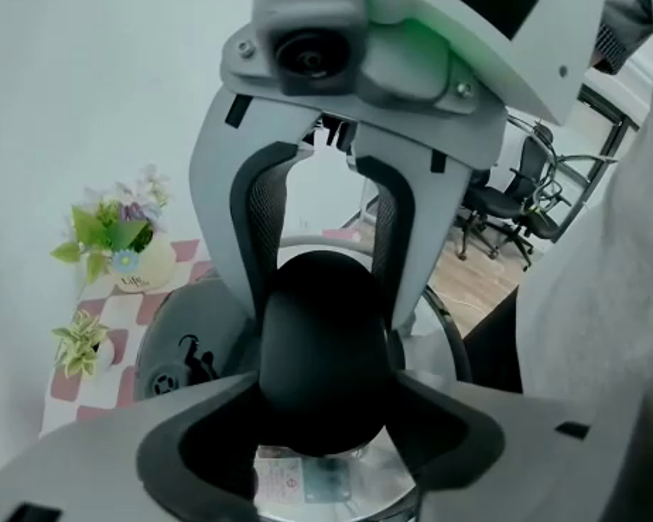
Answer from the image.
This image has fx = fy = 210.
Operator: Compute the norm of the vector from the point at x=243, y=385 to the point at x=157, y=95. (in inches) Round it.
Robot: Roughly 22in.
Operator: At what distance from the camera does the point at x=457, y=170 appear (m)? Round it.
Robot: Roughly 0.09m.
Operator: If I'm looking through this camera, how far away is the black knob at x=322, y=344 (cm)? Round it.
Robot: Roughly 9cm.
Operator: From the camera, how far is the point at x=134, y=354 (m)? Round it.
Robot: Roughly 0.24m.
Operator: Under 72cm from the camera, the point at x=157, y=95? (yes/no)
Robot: Yes.
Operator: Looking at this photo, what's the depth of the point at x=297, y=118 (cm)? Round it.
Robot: Roughly 8cm.
